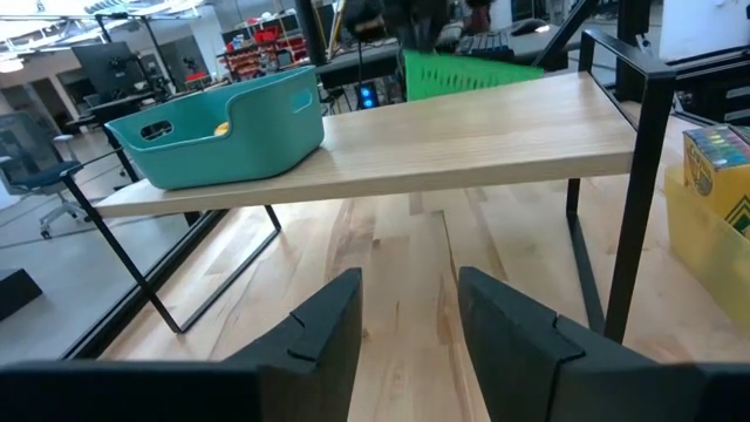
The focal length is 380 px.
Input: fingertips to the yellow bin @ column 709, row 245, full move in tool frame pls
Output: right: 216 mm; down: 52 mm; forward: 139 mm
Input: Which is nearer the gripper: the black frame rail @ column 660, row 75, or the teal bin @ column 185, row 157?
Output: the black frame rail
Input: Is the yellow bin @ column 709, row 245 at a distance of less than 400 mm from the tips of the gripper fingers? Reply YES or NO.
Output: YES
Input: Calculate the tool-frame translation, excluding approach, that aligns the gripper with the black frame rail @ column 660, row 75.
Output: right: 108 mm; up: 56 mm
